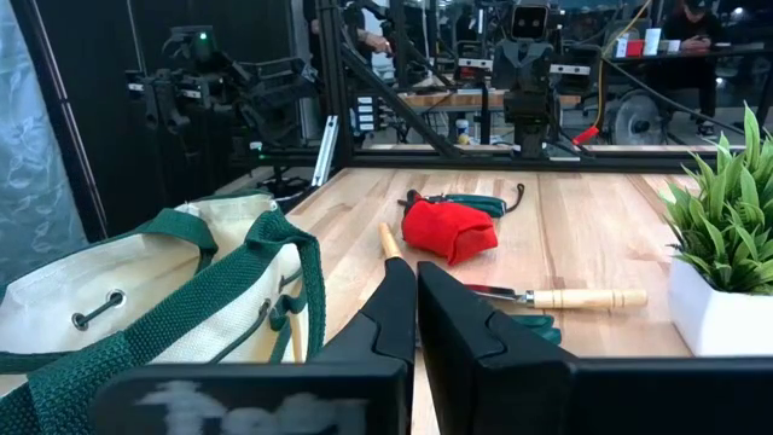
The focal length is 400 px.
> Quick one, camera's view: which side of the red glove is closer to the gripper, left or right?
Left
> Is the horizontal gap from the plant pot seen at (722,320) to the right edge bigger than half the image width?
No
